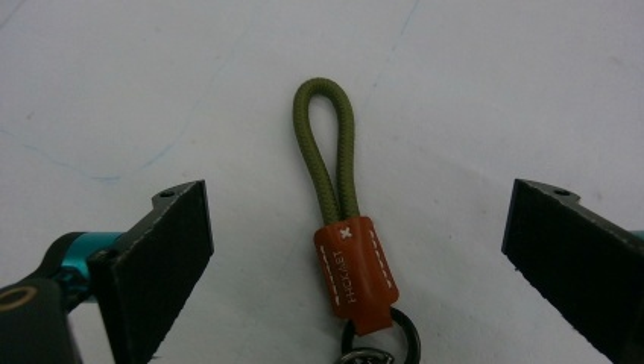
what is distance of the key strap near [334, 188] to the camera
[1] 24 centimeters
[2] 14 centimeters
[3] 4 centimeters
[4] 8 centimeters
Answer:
2
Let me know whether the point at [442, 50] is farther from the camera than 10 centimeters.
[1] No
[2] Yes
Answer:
2
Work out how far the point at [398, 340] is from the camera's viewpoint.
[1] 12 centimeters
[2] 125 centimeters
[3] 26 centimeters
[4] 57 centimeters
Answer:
1
